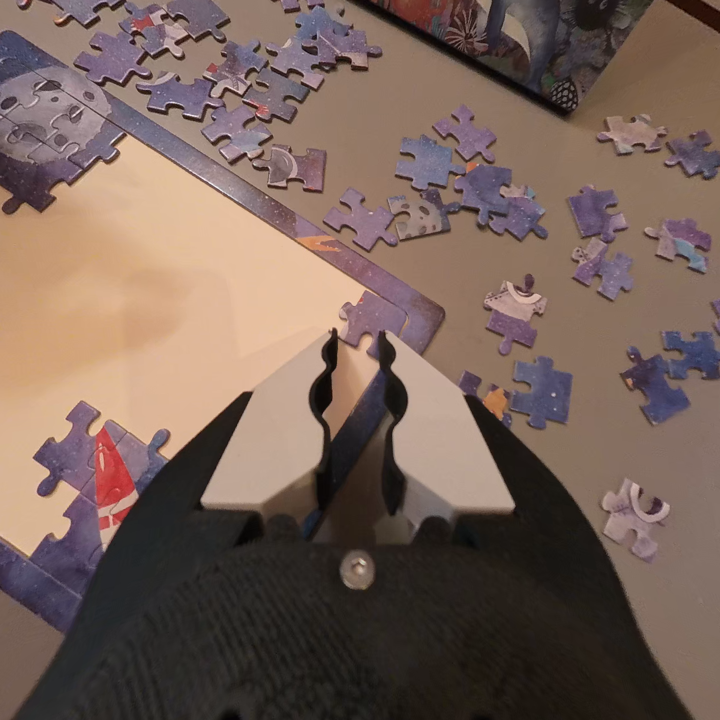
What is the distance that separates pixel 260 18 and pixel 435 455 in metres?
0.28

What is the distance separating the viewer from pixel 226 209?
0.547 ft

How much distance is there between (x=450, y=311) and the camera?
16.8 cm

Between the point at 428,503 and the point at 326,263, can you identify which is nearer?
the point at 428,503

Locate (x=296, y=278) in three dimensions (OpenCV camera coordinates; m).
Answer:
(-0.035, -0.044, 0.163)

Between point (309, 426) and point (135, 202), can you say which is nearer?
point (309, 426)

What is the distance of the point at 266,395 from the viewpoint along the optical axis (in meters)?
0.09

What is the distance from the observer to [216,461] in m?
0.07

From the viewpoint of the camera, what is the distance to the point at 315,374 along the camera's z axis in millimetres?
102

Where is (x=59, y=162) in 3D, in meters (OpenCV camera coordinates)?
(-0.163, -0.107, 0.164)

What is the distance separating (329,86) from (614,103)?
191mm

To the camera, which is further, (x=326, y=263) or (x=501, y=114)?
(x=501, y=114)

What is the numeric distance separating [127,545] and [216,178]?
0.18m

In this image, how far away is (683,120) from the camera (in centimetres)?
20.5

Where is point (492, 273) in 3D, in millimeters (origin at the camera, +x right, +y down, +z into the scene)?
(76, -50, 174)

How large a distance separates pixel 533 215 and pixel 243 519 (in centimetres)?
21.3

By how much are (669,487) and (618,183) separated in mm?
181

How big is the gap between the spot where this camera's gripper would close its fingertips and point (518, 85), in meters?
0.20

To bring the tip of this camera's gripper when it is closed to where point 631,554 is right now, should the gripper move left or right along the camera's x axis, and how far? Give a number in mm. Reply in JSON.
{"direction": "right", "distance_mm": 134}

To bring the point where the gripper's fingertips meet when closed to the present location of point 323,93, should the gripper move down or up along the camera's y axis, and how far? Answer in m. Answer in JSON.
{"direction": "up", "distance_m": 0.152}

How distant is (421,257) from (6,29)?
0.911 feet

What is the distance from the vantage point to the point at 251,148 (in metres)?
0.17

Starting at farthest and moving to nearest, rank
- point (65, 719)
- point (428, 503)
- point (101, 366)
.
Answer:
point (101, 366) > point (428, 503) > point (65, 719)

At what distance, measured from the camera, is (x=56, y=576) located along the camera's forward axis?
0.13 meters

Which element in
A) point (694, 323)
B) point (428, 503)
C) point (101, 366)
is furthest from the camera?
point (694, 323)

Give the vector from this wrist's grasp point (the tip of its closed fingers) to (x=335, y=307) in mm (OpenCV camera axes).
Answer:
(-13, -14, 9)

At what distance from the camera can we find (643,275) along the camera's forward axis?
0.18 metres
